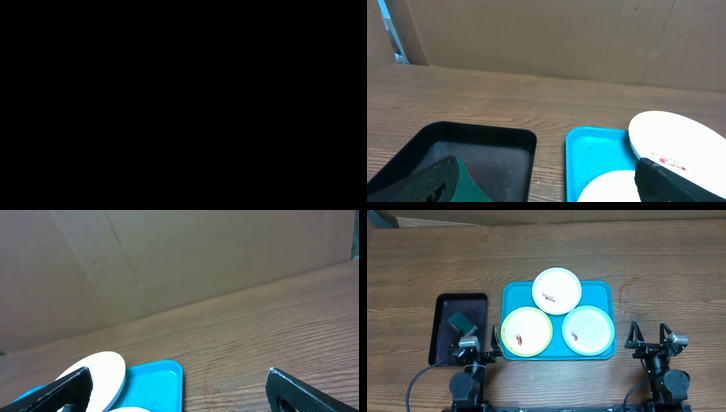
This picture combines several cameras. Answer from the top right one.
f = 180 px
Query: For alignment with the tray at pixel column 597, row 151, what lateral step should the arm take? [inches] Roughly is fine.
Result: right: 4
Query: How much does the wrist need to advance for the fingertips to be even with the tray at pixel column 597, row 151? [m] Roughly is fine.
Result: 0.19
